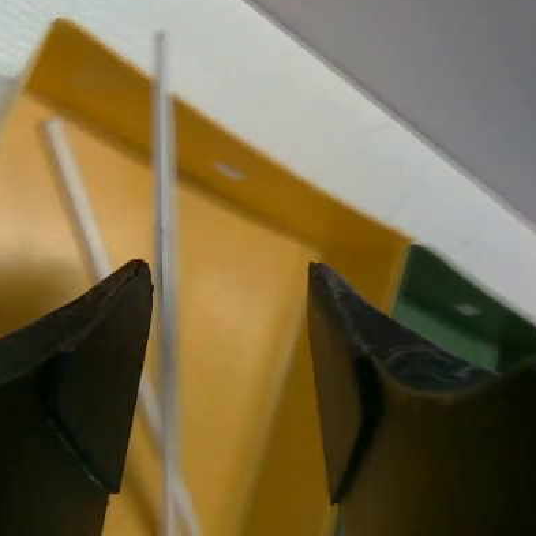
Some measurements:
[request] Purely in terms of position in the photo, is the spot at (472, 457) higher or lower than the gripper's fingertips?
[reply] lower
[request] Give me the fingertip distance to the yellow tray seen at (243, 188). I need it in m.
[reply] 0.105
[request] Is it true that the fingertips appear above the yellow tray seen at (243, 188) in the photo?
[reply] no
